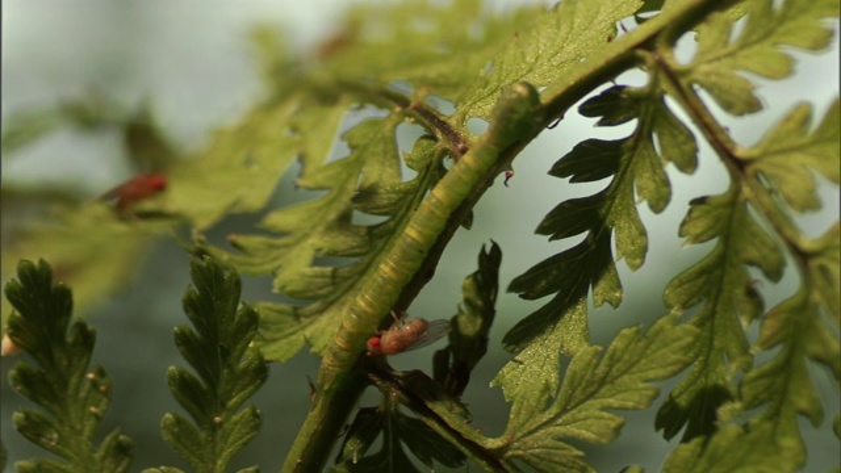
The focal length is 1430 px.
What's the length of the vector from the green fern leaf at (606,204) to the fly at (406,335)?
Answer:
~0.3 inches
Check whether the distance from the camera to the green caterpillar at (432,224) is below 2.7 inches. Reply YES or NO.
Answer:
YES
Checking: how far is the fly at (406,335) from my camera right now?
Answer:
~2.0 inches
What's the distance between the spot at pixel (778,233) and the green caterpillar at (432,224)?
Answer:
~0.5 inches
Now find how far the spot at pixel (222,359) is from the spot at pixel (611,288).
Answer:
~0.6 inches
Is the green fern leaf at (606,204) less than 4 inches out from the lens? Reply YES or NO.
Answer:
YES
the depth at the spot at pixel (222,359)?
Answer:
~2.0 inches
